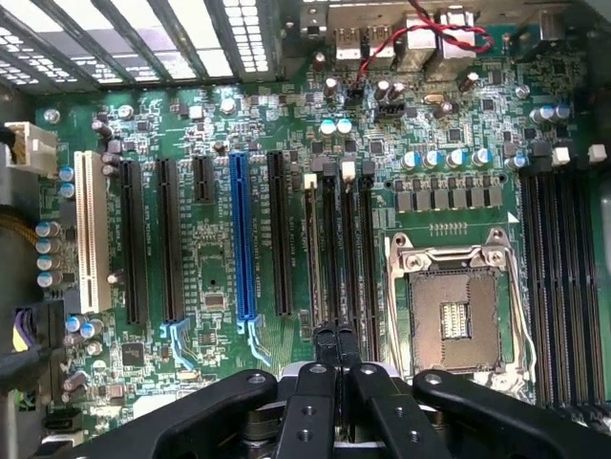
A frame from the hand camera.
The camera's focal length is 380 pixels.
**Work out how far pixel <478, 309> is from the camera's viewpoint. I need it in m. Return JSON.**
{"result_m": 0.211}

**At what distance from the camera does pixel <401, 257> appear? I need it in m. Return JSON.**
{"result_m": 0.210}

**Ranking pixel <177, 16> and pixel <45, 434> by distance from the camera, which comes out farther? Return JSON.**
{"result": "pixel <45, 434>"}

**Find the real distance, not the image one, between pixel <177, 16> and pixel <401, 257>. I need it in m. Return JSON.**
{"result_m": 0.158}

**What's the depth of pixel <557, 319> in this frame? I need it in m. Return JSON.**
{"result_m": 0.209}

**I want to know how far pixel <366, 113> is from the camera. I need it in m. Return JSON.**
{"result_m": 0.215}

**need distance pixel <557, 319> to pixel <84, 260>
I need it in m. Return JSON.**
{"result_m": 0.260}

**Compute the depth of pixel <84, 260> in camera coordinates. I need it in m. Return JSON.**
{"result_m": 0.196}

